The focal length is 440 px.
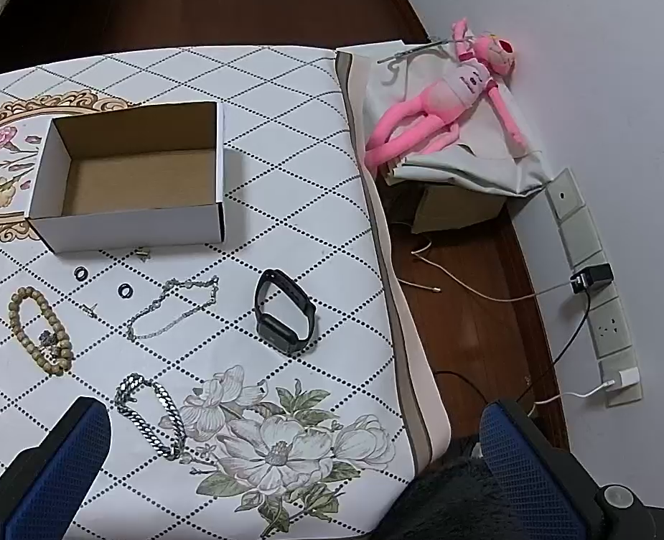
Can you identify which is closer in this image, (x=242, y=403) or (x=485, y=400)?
(x=242, y=403)

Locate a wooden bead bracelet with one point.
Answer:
(41, 329)

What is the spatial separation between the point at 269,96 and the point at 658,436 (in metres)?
0.78

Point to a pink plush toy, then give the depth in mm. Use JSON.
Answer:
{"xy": [450, 98], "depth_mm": 848}

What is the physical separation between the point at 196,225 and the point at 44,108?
29.5cm

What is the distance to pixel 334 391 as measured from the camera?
377 mm

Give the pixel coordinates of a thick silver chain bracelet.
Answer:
(152, 412)

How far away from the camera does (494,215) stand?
937 mm

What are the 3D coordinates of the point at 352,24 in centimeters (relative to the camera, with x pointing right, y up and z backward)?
(8.0, 78.5, -126.9)

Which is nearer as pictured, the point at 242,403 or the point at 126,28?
the point at 242,403

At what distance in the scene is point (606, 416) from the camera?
26.59 inches

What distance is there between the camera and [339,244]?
0.43 metres

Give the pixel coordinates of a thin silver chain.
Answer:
(174, 308)

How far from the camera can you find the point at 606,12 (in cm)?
54.4

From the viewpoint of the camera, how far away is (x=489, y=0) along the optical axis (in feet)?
2.78

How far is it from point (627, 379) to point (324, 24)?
1254mm

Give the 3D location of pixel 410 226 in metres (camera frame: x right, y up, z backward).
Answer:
(0.175, 0.097, -0.978)

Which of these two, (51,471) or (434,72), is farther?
(434,72)

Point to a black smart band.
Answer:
(285, 315)

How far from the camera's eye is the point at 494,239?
1.01 meters

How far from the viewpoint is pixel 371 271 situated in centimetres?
43.1

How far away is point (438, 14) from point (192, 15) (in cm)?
74.5

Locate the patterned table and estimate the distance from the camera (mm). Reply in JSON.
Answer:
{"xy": [299, 231], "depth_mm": 433}
